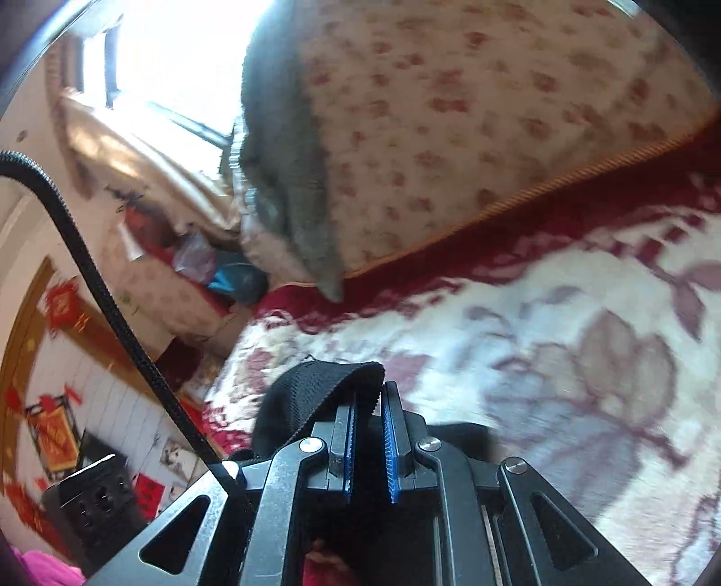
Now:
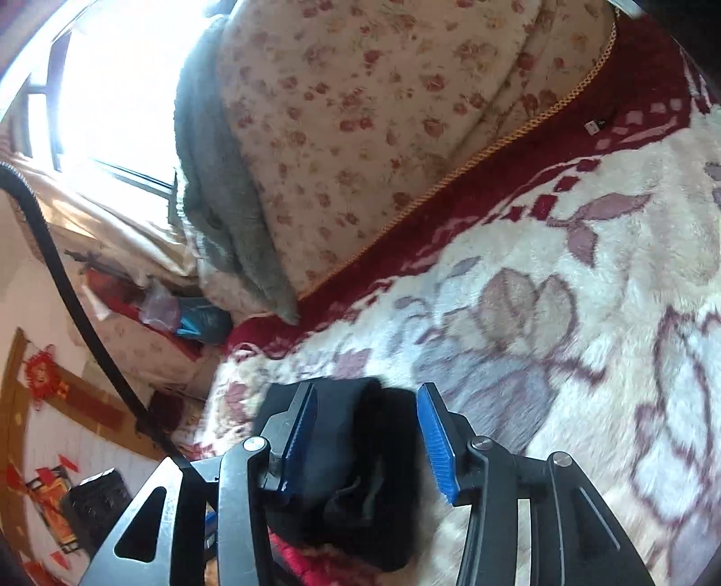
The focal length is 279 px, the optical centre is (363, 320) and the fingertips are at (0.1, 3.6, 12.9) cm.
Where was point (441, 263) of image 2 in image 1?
[529, 280]
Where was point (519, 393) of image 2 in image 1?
[605, 460]
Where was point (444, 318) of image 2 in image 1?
[532, 348]
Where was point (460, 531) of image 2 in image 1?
out of view
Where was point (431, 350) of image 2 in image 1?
[511, 383]
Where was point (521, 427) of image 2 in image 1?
[599, 496]
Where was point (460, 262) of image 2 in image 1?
[556, 287]
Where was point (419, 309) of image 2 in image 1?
[497, 327]
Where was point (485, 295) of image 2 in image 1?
[586, 336]
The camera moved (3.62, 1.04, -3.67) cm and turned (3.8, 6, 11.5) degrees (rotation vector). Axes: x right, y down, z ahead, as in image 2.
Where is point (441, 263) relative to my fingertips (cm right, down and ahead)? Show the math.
Match in image 1: (529, 280)
Lens distortion: too large to triangulate
Depth ≈ 25.3 cm
Right of the camera ≈ 7.5 cm
Down from the camera ≈ -5.4 cm
From the fingertips = (right, down, depth) - fingertips = (7.5, -5.4, 25.3) - (0.1, 3.6, 12.9) = (7.4, -9.0, 12.4) cm
Is that point where the fingertips would close? no
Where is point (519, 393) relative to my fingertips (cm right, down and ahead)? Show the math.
Match in image 1: (605, 460)
Lens distortion: too large to triangulate
Depth ≈ 12.7 cm
Right of the camera ≈ 8.3 cm
Down from the camera ≈ 3.9 cm
From the fingertips = (right, down, depth) - fingertips = (8.3, 3.9, 12.7) - (0.1, 3.6, 12.9) = (8.2, 0.3, -0.2) cm
Is that point where the fingertips would close? no
